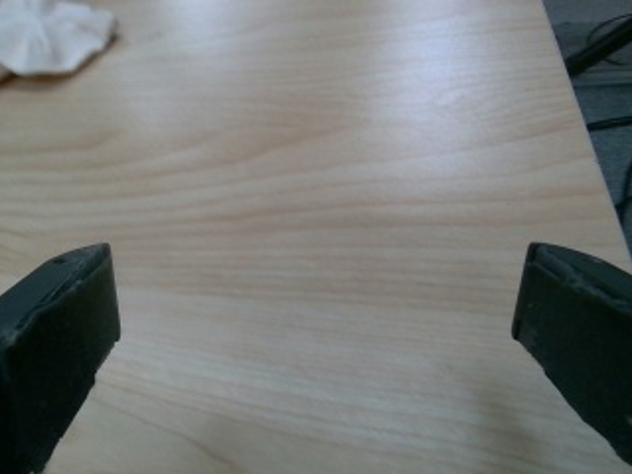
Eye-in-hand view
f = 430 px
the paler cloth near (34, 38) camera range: 0.272 metres
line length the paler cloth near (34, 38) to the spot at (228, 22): 0.137 metres
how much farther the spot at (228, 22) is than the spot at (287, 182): 0.090 metres
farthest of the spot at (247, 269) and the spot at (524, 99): The spot at (524, 99)
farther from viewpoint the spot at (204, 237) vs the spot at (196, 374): The spot at (204, 237)
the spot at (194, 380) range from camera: 0.120 metres
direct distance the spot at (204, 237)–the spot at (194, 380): 0.052 metres
